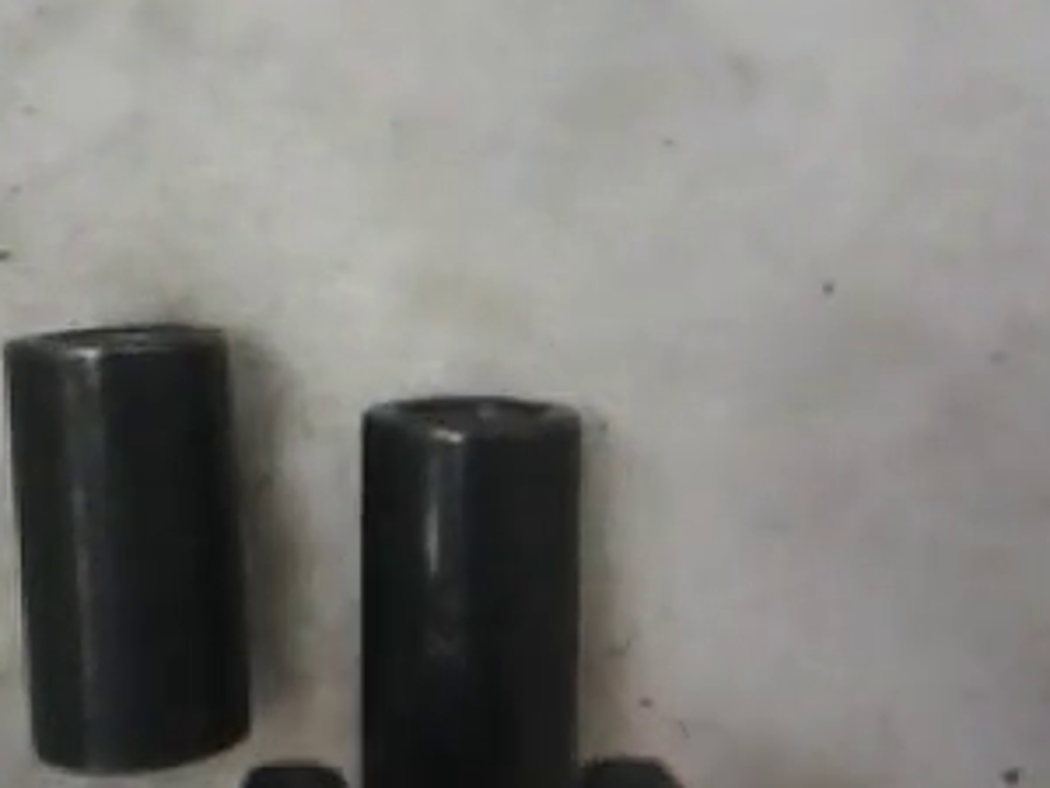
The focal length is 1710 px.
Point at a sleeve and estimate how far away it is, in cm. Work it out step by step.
Pixel: (474, 618)
Edges: (362, 626), (579, 626)
Size in pixels = 579 - 362 = 217 px
True size ~ 1.7 cm
Distance = focal length * true size / size in pixels = 1710 * 1.7 / 217 = 13.4 cm
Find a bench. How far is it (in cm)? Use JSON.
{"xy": [915, 169], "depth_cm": 13.8}
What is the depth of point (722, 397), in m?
0.142
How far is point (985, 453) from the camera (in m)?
0.141
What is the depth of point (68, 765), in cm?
13.3
